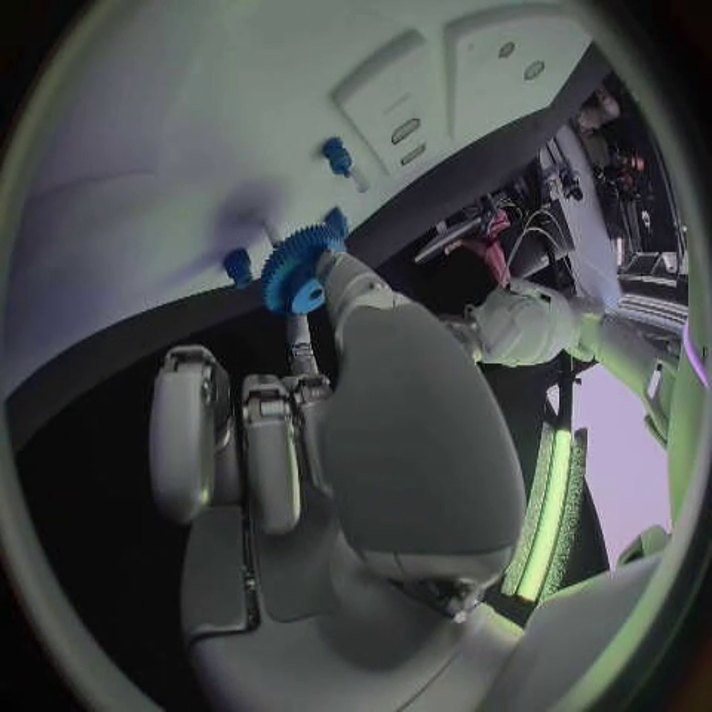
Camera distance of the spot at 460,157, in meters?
The depth is 0.197 m.

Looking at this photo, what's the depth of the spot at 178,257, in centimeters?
Close to 10.6 cm.

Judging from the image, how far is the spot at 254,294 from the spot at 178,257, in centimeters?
It's about 17.5 cm.

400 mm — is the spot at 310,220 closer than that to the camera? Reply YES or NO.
YES

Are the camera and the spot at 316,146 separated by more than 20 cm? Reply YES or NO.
NO

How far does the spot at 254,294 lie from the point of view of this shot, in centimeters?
The spot at 254,294 sits about 27.8 cm away.

